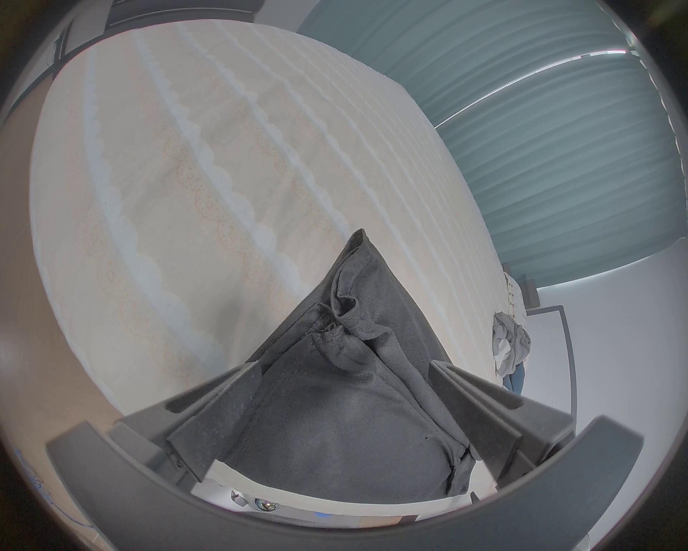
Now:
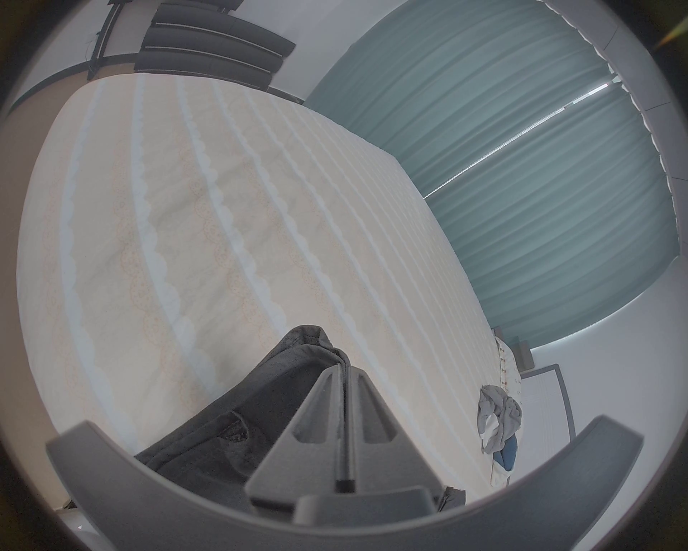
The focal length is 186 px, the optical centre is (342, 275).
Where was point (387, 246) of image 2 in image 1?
[414, 169]
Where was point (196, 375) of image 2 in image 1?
[281, 277]
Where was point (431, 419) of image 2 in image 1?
[461, 329]
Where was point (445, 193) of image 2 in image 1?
[455, 125]
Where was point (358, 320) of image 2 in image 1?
[402, 231]
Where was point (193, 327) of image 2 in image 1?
[271, 232]
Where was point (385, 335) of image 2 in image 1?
[423, 247]
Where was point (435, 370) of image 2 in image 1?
[461, 286]
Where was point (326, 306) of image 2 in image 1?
[377, 216]
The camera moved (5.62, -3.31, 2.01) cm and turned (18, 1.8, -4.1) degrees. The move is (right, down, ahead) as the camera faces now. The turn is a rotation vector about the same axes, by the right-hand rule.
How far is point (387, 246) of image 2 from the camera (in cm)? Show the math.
In image 1: (414, 169)
Lens distortion: too large to triangulate
Depth by eye ≈ 38.2 cm
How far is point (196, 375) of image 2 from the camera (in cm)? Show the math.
In image 1: (281, 277)
Lens distortion: too large to triangulate
Depth by eye ≈ 10.3 cm
